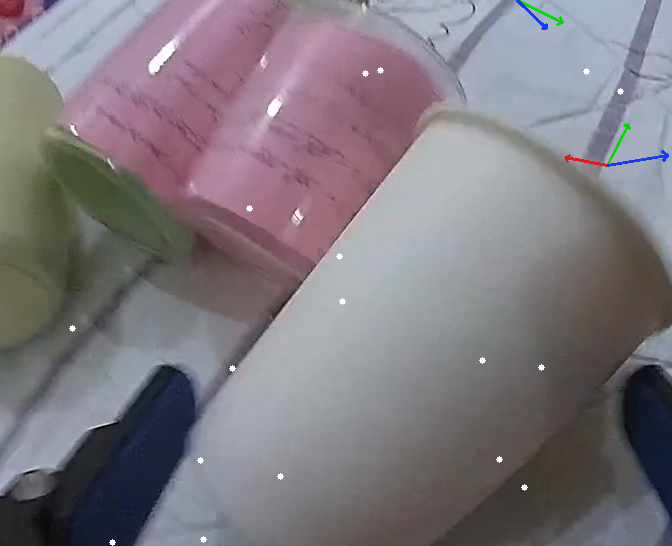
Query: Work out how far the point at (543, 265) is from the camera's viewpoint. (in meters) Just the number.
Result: 0.081
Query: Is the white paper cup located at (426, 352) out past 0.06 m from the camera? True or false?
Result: true
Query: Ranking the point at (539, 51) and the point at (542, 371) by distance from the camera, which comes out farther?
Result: point at (539, 51)
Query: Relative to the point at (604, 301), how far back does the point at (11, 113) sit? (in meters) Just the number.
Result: 0.093
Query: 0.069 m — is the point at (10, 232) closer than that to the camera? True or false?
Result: false
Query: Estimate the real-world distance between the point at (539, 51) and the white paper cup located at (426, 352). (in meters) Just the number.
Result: 0.167
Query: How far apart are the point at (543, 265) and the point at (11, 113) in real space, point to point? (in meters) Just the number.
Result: 0.193
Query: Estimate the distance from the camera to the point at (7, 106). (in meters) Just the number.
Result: 0.176
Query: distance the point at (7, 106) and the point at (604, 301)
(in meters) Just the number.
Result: 0.206
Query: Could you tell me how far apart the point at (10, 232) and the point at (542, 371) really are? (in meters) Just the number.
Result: 0.155
